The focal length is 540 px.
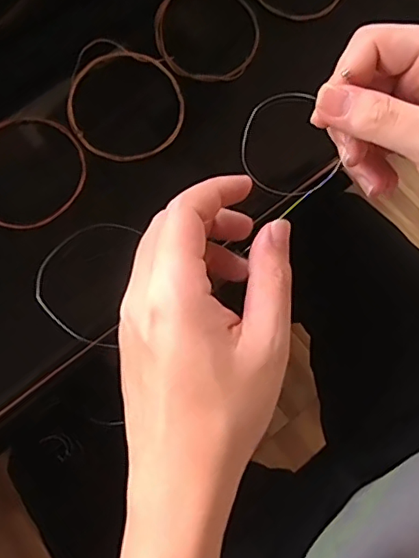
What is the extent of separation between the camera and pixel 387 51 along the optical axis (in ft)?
0.746

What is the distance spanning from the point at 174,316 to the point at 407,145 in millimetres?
119

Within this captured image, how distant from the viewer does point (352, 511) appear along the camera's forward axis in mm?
420

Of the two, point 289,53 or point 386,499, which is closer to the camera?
point 386,499

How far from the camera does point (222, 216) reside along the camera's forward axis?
0.269 m

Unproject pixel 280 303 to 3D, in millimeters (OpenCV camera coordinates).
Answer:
(30, 10, 235)

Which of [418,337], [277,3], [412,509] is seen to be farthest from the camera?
[418,337]

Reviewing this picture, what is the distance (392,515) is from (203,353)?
23.4 centimetres

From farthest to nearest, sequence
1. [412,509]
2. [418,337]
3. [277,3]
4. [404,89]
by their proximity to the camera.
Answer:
[418,337], [277,3], [412,509], [404,89]

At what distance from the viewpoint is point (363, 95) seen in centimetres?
22.5

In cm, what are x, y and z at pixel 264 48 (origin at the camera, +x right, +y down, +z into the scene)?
(4.6, -19.3, 43.8)

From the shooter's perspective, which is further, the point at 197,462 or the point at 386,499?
the point at 386,499

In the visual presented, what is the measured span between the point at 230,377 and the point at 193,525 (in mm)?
60

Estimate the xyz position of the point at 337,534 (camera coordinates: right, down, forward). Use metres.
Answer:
(0.090, 0.178, 0.400)

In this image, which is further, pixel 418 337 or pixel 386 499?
pixel 418 337

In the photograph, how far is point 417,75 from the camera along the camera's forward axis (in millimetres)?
232

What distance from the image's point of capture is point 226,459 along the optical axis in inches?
8.74

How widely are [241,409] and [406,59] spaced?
0.164 m

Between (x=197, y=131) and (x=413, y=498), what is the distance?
13.25 inches

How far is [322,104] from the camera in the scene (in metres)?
0.229

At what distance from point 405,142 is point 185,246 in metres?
0.101

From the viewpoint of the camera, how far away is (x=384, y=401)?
1.827ft

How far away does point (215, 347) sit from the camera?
0.726ft
